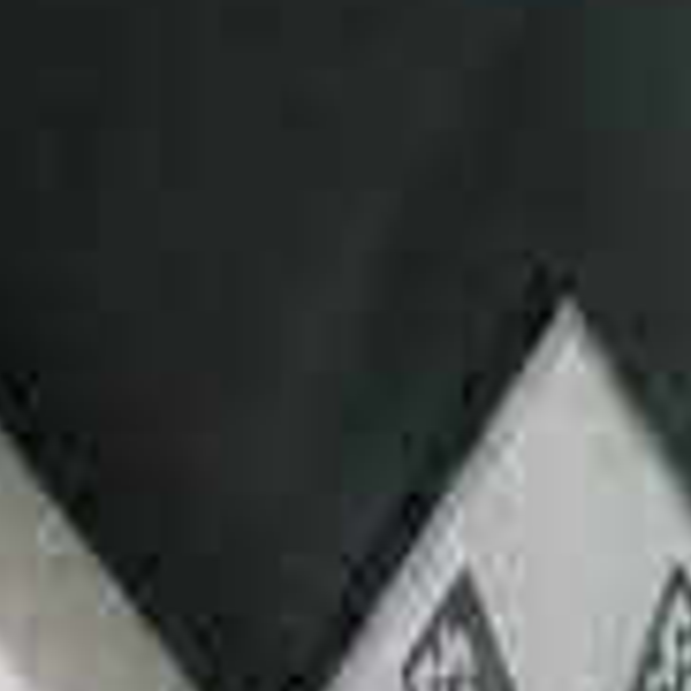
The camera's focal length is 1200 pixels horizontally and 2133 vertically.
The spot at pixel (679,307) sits 22.9 cm from the camera.
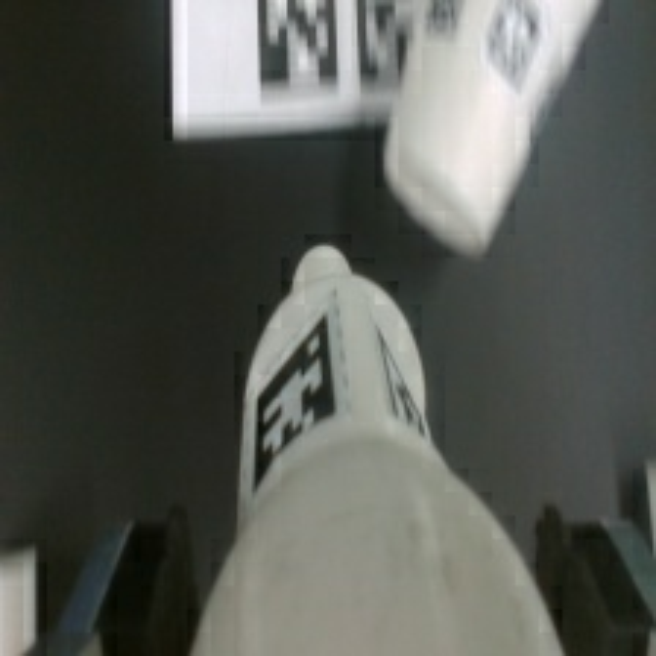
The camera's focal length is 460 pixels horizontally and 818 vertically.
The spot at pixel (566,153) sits 28.8 cm from the camera.
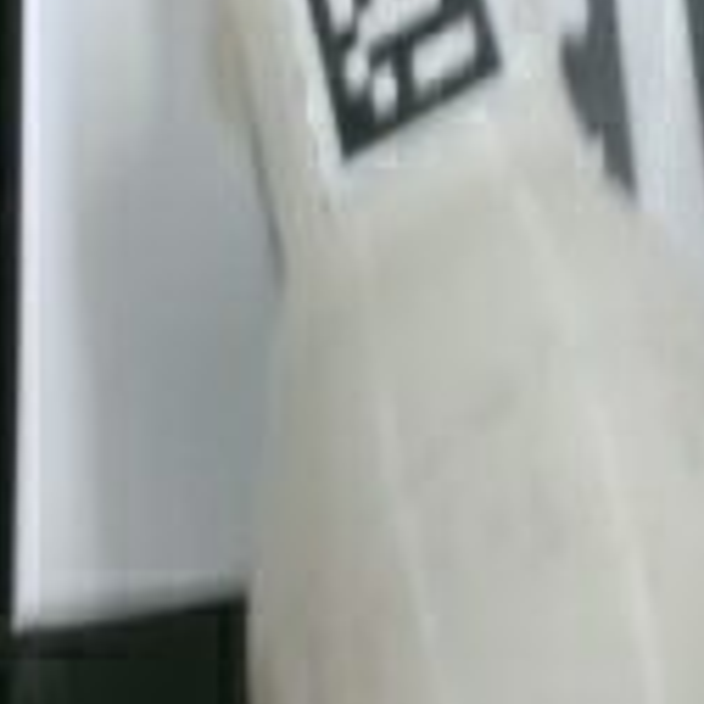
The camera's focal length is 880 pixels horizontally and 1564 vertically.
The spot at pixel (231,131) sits 14.4 cm from the camera.
